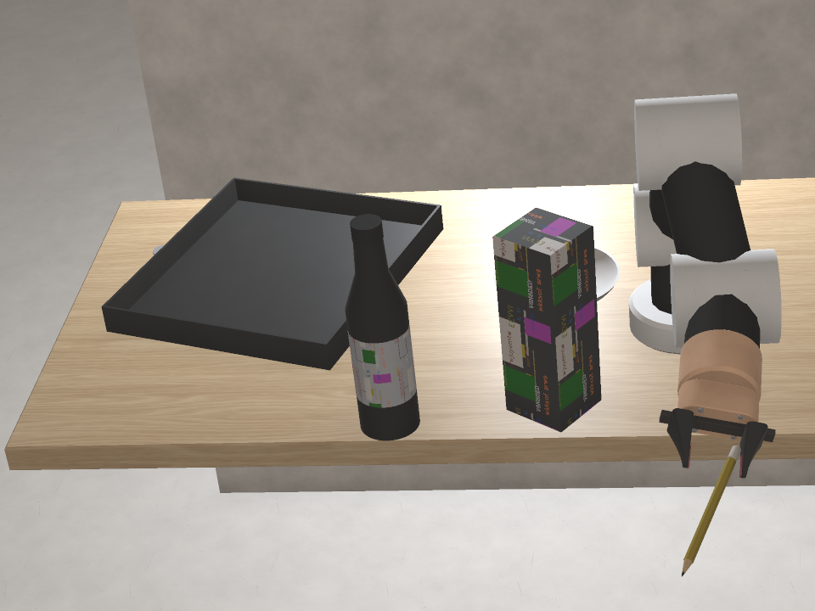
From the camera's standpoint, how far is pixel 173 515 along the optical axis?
2779mm

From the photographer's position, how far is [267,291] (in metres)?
2.074

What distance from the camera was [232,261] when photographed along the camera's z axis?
213.8 centimetres

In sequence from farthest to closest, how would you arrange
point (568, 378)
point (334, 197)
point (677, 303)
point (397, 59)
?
point (397, 59)
point (334, 197)
point (568, 378)
point (677, 303)

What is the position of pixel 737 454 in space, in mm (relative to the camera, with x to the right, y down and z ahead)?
(277, 125, 1548)

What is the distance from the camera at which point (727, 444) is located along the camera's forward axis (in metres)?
1.776

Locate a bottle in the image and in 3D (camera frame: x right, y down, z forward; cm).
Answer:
[379, 339], at (-2.6, 3.2, 175.3)

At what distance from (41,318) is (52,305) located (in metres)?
0.043

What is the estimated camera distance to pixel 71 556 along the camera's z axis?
2.719 metres

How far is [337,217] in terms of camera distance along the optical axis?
2.204 meters

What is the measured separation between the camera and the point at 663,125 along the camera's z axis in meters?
1.666

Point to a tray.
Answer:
(266,271)

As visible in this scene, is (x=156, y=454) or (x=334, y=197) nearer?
(x=156, y=454)

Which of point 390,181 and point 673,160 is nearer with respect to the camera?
point 673,160

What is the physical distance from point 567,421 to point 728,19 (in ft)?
2.445

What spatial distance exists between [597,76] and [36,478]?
3.692ft

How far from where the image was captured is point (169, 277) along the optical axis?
212.2 centimetres

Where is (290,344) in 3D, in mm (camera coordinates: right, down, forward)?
(-122, 41, 1935)

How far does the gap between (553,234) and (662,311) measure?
0.229 m
